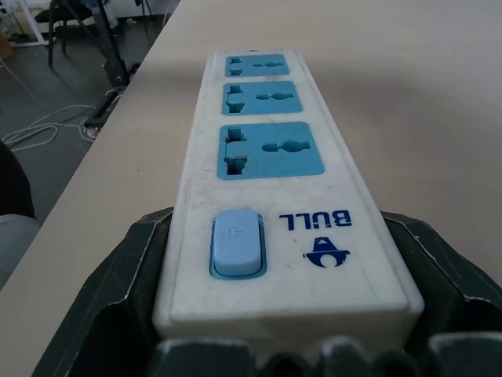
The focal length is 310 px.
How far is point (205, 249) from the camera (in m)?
0.07
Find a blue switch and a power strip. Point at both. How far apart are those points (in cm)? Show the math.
Blue switch: at (238, 258), depth ≈ 6.6 cm
Power strip: at (283, 261), depth ≈ 6.9 cm
Difference in the image plane ≈ 1.0 cm
Depth difference = 6.9 - 6.6 = 0.3 cm
Distance = sqrt(difference in the image plane^2 + depth difference^2) = sqrt(1.0^2 + 0.3^2) = 1.0 cm
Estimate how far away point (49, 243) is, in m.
0.13
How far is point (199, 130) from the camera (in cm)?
11.4
